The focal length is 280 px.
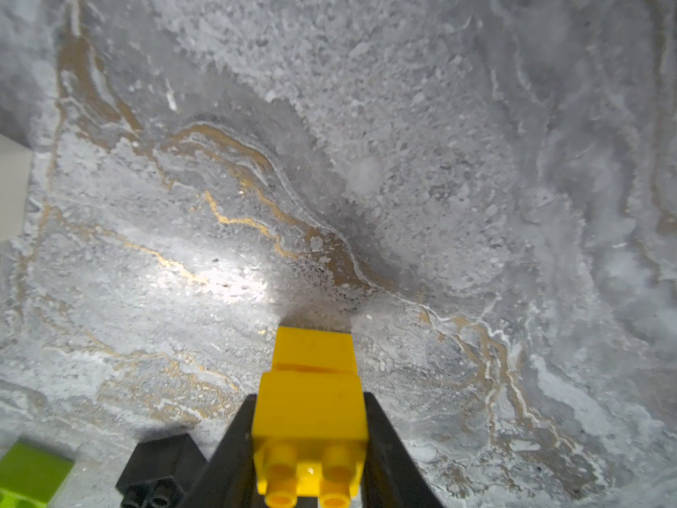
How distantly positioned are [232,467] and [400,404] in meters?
0.098

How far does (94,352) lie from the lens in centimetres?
12.0

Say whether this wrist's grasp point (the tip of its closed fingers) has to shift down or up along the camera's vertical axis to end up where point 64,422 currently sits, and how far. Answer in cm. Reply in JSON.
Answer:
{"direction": "down", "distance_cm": 3.3}

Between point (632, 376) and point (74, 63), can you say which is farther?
point (632, 376)

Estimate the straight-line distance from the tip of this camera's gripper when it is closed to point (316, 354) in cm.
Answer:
1.9

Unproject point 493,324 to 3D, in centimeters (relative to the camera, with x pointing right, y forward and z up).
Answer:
(6.5, 12.7, -2.7)

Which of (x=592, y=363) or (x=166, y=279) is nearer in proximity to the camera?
(x=166, y=279)

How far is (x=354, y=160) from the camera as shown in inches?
3.79

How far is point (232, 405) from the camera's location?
13.8 cm

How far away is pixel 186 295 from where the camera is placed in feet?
0.367

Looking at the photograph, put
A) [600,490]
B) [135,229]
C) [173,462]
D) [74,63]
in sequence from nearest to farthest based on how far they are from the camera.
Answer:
1. [74,63]
2. [135,229]
3. [173,462]
4. [600,490]

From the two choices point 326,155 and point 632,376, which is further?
point 632,376

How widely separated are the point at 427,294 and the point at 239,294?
3.01 inches

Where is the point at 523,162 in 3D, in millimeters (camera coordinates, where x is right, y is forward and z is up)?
(61, 101, 29)

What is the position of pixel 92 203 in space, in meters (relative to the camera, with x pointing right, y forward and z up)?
(-0.090, 0.095, 0.017)

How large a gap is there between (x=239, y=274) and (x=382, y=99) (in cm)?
7.7

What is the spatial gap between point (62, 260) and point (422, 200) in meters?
0.139

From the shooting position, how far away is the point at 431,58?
86 millimetres

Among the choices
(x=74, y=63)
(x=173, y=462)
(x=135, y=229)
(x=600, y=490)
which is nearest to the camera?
(x=74, y=63)

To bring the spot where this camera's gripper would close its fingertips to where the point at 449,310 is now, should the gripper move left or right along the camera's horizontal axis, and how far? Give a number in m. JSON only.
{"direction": "right", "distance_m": 0.054}

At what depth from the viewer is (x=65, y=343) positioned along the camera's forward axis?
0.117 m

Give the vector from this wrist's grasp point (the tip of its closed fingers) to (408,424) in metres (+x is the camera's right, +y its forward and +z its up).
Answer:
(0.043, 0.053, -0.031)

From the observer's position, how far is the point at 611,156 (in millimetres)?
102

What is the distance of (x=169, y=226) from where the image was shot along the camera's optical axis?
0.328ft

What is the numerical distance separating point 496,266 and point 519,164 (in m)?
0.036

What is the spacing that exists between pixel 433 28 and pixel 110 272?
13.8 centimetres

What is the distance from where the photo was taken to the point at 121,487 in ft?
0.418
